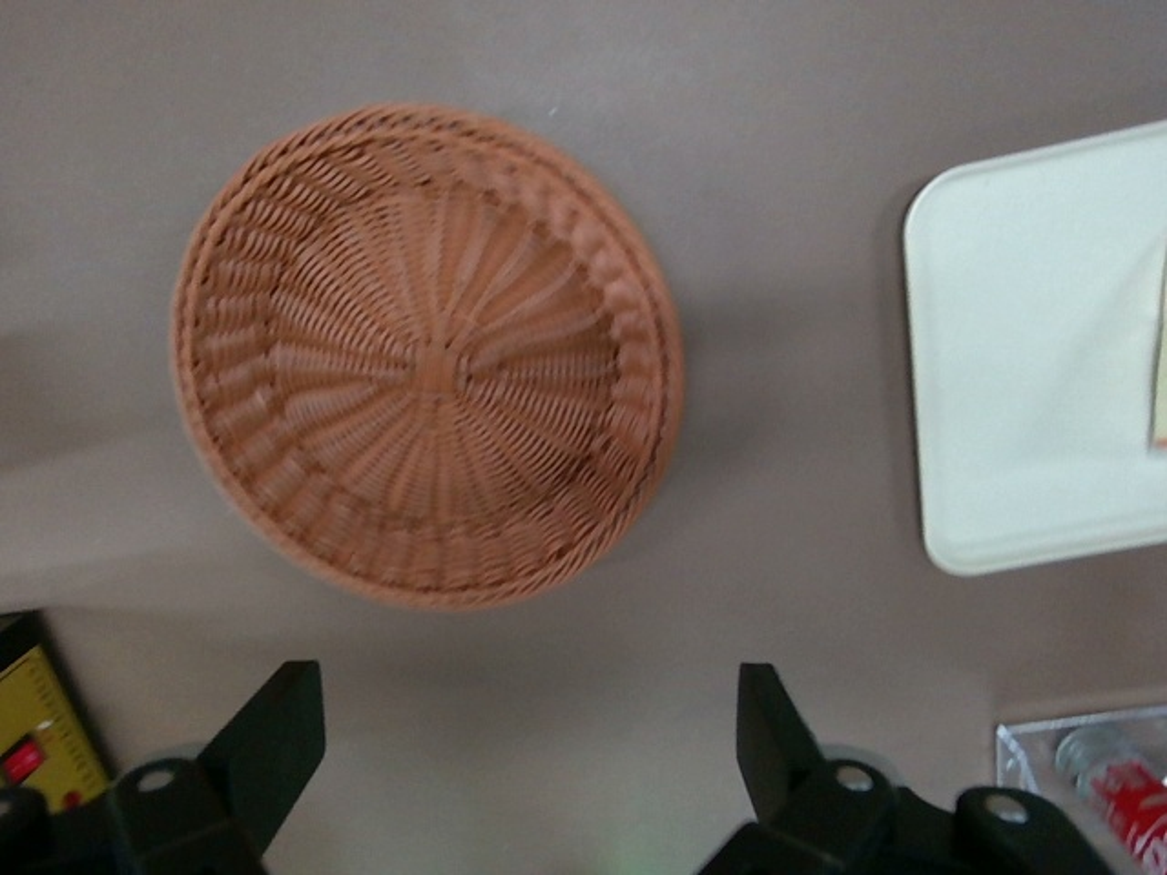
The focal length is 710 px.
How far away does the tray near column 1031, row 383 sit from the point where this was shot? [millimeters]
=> 446mm
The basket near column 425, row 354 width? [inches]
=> 11.3in
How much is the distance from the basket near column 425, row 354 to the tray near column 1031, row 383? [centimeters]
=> 38.2cm
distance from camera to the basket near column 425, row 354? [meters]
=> 0.435m
